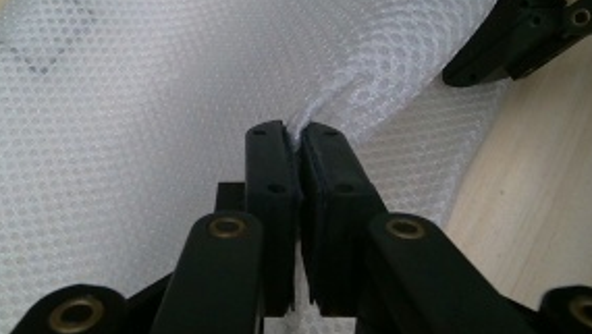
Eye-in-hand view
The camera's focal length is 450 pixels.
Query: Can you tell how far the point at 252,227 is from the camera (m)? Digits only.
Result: 0.074
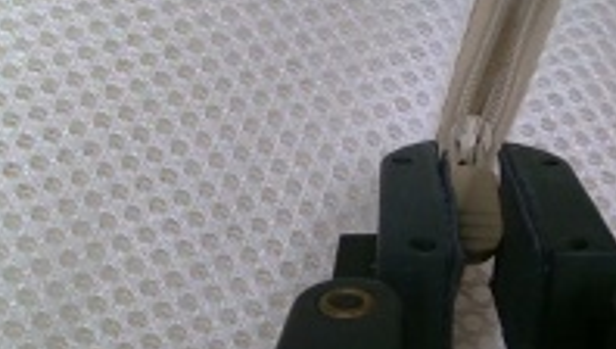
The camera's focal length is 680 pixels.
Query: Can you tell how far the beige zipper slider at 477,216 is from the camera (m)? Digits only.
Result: 0.100
